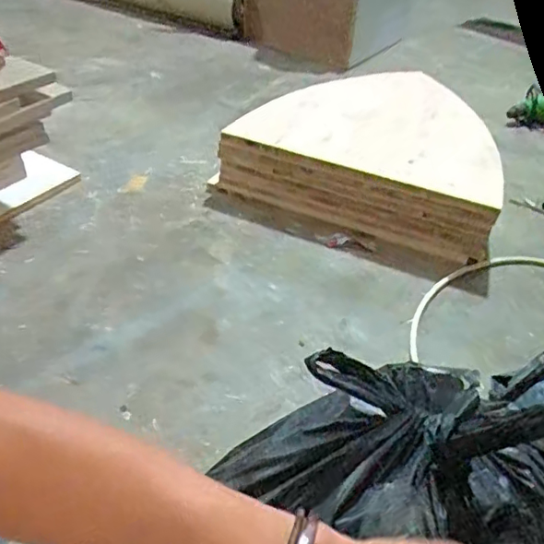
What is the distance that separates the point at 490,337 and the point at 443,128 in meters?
0.45

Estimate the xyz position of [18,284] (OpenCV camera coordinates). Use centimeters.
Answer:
(-40.2, 2.0, 87.1)

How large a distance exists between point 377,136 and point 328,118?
0.11 metres

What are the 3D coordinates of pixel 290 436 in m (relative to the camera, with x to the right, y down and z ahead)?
(0.019, 0.168, 0.558)

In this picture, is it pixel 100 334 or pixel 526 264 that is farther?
pixel 526 264

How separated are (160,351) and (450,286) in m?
0.49

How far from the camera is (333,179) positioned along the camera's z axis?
1.01m

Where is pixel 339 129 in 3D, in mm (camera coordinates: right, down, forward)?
(132, -277, 1066)

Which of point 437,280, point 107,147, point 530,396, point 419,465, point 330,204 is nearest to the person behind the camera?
point 419,465

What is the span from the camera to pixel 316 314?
2.920 ft

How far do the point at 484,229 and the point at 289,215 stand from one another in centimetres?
35.2

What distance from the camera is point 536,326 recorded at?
2.873 feet

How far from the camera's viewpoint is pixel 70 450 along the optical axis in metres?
0.28

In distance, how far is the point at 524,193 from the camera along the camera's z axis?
1.15 metres

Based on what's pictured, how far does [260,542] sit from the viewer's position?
0.30m

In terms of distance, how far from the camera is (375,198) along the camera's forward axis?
0.99m

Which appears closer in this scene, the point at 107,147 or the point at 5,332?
the point at 5,332

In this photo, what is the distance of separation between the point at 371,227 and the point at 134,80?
926 mm

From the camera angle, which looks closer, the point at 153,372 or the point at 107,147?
the point at 153,372

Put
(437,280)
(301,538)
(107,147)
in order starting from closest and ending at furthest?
(301,538), (437,280), (107,147)

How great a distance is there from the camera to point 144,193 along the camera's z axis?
113.7 centimetres

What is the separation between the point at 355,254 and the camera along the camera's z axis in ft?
3.32

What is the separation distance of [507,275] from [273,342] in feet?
1.48
